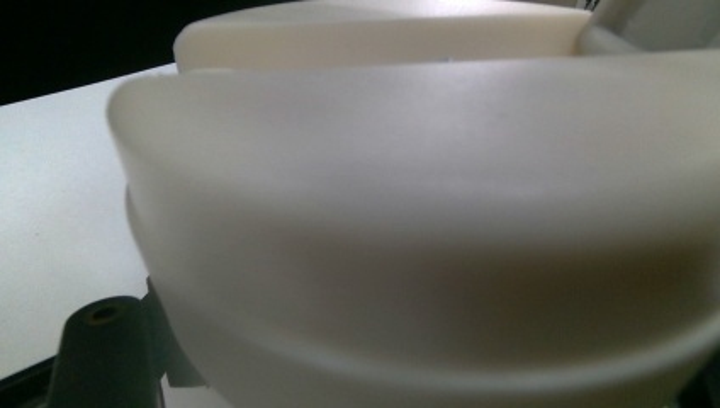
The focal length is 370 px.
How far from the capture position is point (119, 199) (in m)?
0.215

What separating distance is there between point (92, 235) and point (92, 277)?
0.034m

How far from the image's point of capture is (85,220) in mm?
200

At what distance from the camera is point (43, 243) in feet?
0.605

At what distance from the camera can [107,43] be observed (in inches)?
23.49

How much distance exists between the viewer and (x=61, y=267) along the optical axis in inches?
6.76

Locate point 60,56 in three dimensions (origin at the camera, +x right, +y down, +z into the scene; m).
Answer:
(-0.484, -0.237, 0.593)

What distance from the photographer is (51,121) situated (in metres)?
0.298

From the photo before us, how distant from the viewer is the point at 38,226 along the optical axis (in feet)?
0.637

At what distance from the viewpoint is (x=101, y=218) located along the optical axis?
0.662 ft

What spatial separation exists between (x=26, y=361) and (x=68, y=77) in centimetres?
65.7

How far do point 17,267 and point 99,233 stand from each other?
3.4cm

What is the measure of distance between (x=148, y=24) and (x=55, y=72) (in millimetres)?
173

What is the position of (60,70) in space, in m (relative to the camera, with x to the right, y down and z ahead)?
(-0.492, -0.219, 0.603)

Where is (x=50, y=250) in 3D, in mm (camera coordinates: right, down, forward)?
(-153, 23, 181)

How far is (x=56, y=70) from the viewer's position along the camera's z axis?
60.2cm
